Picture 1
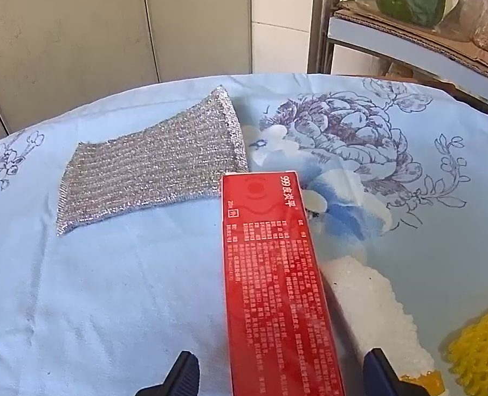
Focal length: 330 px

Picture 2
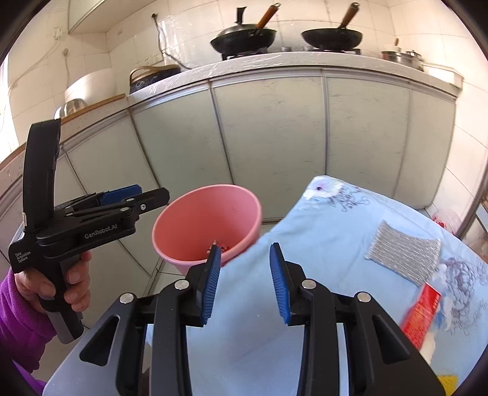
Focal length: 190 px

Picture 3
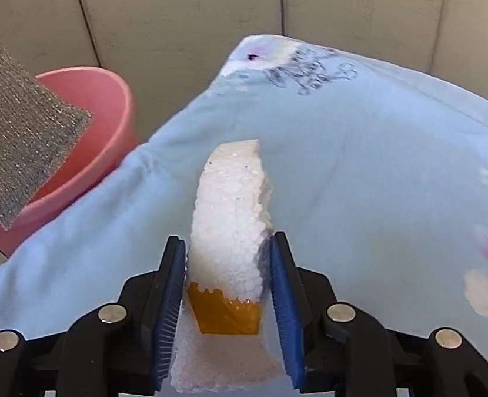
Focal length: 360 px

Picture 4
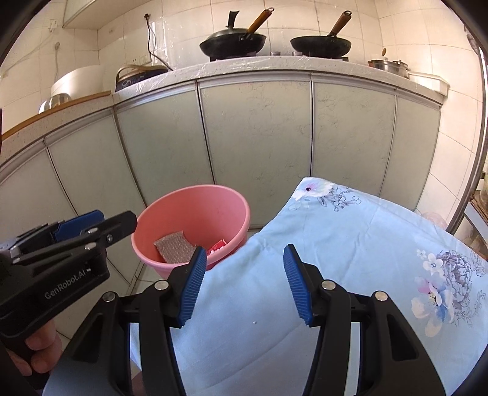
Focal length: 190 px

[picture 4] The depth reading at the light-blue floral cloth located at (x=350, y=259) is 22.5cm.
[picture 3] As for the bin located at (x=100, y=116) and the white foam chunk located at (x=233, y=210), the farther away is the bin.
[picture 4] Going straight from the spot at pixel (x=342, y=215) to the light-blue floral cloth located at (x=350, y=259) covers 9.5cm.
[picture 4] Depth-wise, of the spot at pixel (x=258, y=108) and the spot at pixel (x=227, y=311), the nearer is the spot at pixel (x=227, y=311).
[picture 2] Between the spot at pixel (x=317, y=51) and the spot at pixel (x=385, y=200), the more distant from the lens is the spot at pixel (x=317, y=51).
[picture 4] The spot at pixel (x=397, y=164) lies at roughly 66.7cm from the camera.
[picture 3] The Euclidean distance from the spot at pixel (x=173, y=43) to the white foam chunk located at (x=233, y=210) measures 66.0cm.
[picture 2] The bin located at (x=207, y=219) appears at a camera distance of 48.1cm.
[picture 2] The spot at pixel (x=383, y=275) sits 19.9cm from the camera.
